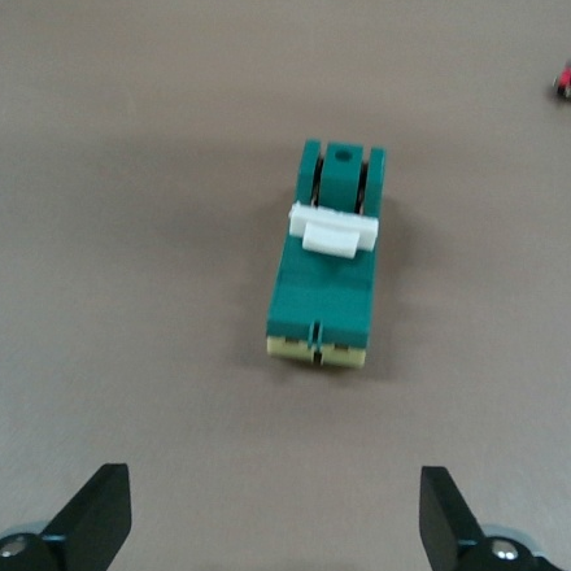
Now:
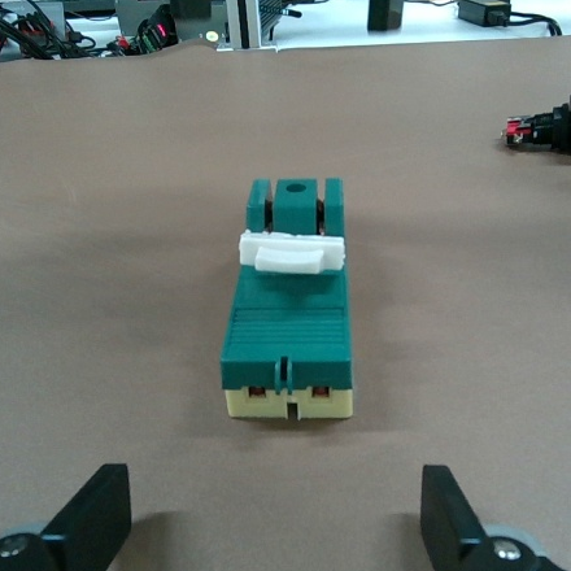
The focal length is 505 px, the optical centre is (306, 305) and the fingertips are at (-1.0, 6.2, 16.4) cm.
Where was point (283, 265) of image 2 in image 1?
[325, 246]
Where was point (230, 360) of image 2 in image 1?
[275, 318]
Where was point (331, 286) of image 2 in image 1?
[362, 258]
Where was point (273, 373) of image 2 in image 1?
[307, 331]
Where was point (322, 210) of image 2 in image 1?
[363, 185]
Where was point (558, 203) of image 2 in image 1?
out of view
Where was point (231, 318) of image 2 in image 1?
[278, 278]
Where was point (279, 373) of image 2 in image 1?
[312, 333]
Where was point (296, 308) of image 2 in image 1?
[331, 276]
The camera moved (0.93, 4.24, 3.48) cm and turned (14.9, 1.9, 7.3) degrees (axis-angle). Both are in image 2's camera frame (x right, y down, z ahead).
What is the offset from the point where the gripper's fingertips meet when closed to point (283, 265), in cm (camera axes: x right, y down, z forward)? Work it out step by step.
Match in image 1: (325, 246)
Lens distortion: small
Corrected for the turn = (325, 246) rotated by (-14.9, -1.9, -7.3) degrees = (309, 377)
Parallax in y = 377 - 265 = 112 px
Pixels from centre = 377 - 305 = 72 px
Depth = (focal length · move down - pixels from centre · move ahead) / parallax = (505 · 4.24 - 72 · 3.48) / 112 = (2141.2 - 250.56) / 112 = 1890.64 / 112 = 16.9 cm
Right of the camera = (x - centre x) · depth / focal length = (283 - 306) · 16.9 / 505 = -0.8 cm
Down from the camera = (y - centre y) · depth / focal length = (265 - 305) · 16.9 / 505 = -1.3 cm
From the fingertips = (right, down, depth) - fingertips = (-0.8, -1.3, 16.9) - (-1.0, 6.2, 16.4) = (0.2, -7.5, 0.5) cm
Between the fingers? no
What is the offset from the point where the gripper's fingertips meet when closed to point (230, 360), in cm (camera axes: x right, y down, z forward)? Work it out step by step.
Match in image 1: (275, 318)
Lens distortion: small
Corrected for the turn = (275, 318) rotated by (-14.9, -1.9, -7.3) degrees = (267, 458)
Parallax in y = 458 - 360 = 98 px
Pixels from centre = 458 - 305 = 153 px
Depth = (focal length · move down - pixels from centre · move ahead) / parallax = (505 · 4.24 - 153 · 3.48) / 98 = (2141.2 - 532.44) / 98 = 1608.76 / 98 = 16.4 cm
Right of the camera = (x - centre x) · depth / focal length = (230 - 306) · 16.4 / 505 = -2.5 cm
Down from the camera = (y - centre y) · depth / focal length = (360 - 305) · 16.4 / 505 = 1.8 cm
From the fingertips = (right, down, depth) - fingertips = (-2.5, 1.8, 16.4) - (-1.0, 6.2, 16.4) = (-1.5, -4.4, 0.0) cm
Between the fingers? no
